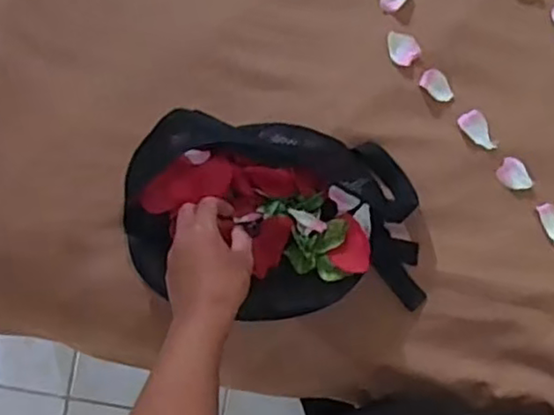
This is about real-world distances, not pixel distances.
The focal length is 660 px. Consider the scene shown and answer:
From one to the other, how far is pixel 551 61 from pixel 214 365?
0.50 meters

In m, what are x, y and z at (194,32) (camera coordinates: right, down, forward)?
(-0.093, -0.195, 0.744)

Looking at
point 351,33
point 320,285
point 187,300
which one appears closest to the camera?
point 187,300

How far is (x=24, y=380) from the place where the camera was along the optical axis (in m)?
1.23

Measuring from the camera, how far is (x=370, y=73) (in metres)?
0.73

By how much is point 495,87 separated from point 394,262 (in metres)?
0.22

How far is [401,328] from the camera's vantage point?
2.316 ft

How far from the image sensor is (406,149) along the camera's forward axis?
72.0 centimetres

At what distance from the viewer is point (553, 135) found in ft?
2.40

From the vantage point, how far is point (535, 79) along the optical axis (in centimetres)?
73.1

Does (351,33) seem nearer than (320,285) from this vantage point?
No

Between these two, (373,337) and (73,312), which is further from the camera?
(73,312)

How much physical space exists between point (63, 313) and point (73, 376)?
19.29 inches

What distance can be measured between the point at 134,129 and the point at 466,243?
383 millimetres

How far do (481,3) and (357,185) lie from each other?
0.25m

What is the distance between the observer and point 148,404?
46.5 centimetres

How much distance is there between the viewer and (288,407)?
4.038ft

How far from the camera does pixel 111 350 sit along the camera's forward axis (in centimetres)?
86.0

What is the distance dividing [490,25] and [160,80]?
36.3 centimetres

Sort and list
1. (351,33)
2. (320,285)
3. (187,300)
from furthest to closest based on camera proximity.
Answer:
(351,33) → (320,285) → (187,300)

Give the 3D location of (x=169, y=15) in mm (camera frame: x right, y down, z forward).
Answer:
(-120, -214, 741)

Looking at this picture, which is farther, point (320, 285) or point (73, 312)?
point (73, 312)

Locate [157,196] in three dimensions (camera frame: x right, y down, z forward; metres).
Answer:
(-0.126, -0.012, 0.691)
